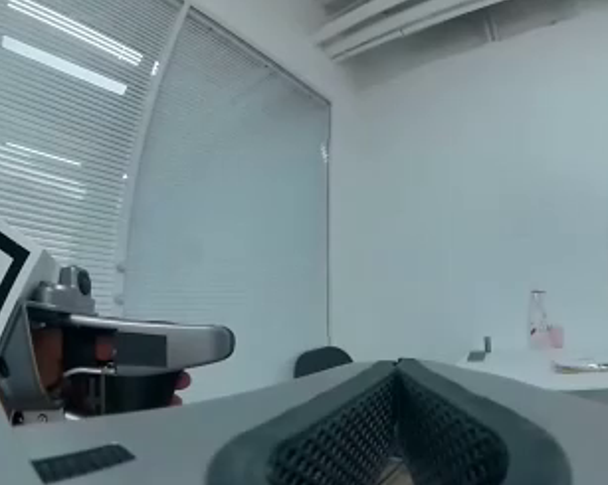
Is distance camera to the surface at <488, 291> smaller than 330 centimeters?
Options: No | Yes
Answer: Yes
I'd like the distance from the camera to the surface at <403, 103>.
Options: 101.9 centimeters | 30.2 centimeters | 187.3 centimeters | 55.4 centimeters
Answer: 187.3 centimeters
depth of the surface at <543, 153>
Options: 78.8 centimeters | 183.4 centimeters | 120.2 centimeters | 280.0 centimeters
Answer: 120.2 centimeters
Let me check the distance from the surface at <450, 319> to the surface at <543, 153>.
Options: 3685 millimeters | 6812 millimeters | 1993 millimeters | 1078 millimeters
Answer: 1078 millimeters
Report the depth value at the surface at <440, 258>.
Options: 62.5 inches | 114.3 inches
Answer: 62.5 inches
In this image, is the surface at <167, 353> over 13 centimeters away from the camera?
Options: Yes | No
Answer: Yes
